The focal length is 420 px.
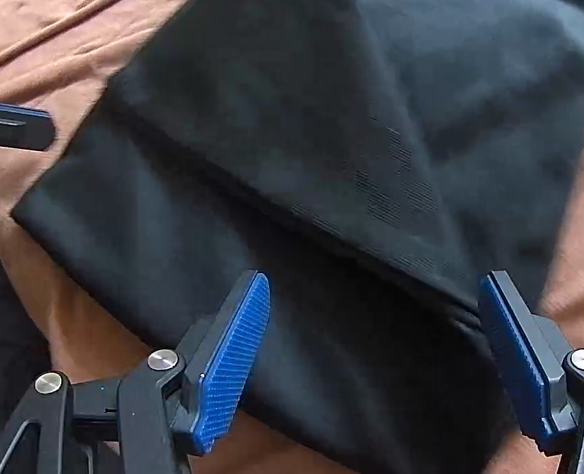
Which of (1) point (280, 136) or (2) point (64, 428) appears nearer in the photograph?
(2) point (64, 428)

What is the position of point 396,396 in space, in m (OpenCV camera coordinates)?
(0.041, 0.069, 0.170)

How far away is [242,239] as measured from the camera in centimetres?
19.7

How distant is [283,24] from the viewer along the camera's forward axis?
0.22 meters

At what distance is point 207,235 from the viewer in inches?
7.83

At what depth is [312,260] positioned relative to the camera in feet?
0.62

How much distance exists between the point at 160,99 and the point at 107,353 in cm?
13.8

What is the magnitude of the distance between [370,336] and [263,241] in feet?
0.21

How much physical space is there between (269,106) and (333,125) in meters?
0.04

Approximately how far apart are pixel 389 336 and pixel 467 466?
70mm

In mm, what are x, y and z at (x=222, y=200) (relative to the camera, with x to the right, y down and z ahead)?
(-33, -17, 203)

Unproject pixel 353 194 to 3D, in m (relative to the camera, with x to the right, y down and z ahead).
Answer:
(0.027, -0.018, 0.186)

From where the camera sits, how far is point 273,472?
7.37 inches

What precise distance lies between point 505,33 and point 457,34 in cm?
3.4

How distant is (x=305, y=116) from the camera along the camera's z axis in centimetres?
20.3

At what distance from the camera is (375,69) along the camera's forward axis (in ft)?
0.66

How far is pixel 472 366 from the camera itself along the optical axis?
0.550 ft

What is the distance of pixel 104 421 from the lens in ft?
0.25

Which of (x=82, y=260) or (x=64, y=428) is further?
(x=82, y=260)

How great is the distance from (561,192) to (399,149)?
0.299 feet
